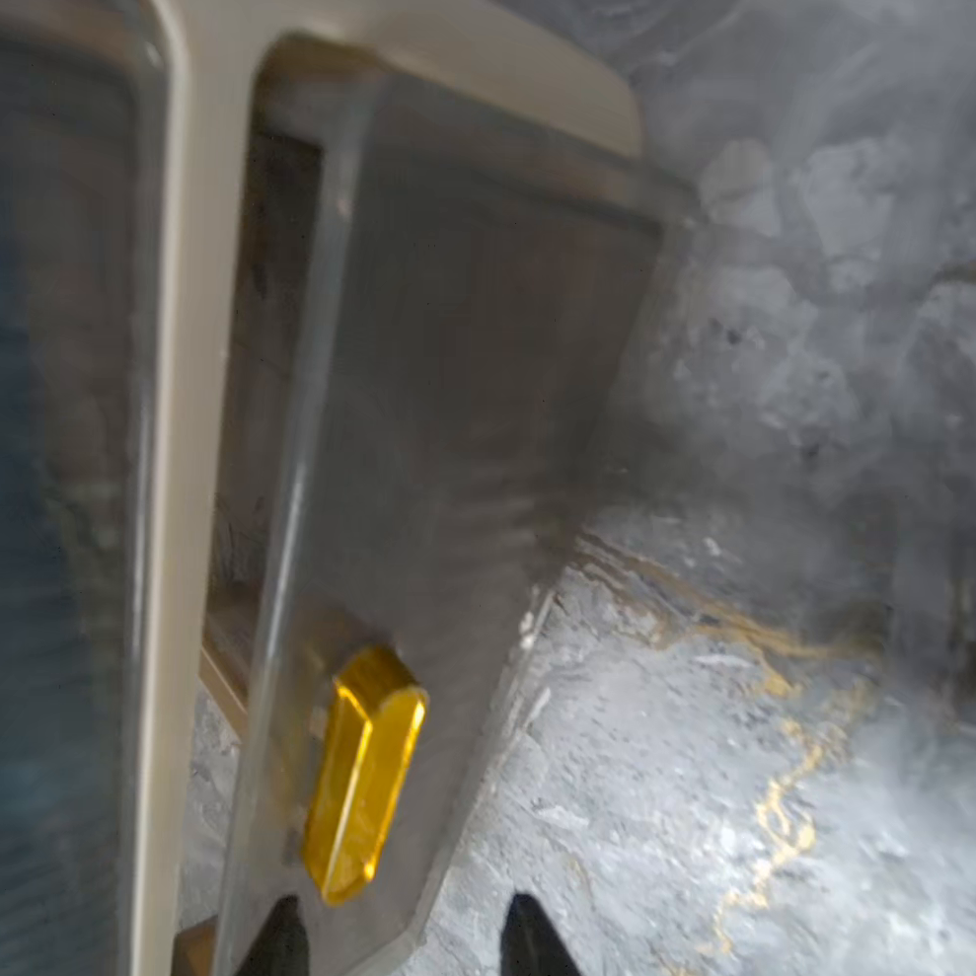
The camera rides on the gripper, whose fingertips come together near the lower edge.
The Euclidean distance from the gripper fingertips to the gold handle at (x=376, y=715) is 3.0 centimeters.
